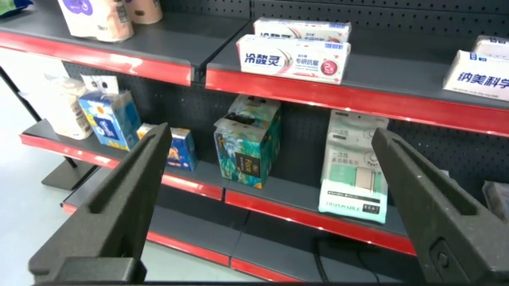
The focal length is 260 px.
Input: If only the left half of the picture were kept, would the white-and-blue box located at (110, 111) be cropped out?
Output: No
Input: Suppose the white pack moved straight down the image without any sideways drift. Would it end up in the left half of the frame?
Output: No
